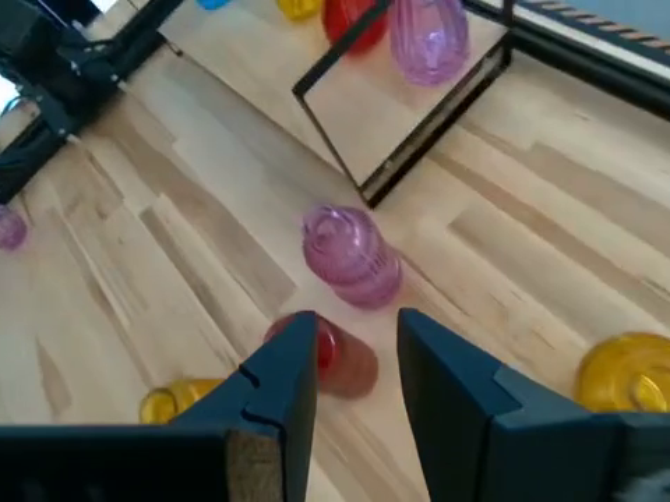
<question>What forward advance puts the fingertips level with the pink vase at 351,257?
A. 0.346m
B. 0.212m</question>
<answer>B</answer>
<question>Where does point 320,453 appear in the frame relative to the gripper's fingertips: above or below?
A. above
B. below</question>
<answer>B</answer>
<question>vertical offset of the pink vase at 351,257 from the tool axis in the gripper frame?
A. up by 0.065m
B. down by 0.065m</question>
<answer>B</answer>
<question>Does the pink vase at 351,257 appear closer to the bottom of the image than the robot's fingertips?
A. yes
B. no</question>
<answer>B</answer>
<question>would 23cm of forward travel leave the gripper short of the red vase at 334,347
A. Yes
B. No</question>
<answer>B</answer>
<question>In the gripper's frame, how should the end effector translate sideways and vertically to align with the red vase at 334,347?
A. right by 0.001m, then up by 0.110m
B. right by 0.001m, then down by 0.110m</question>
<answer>B</answer>
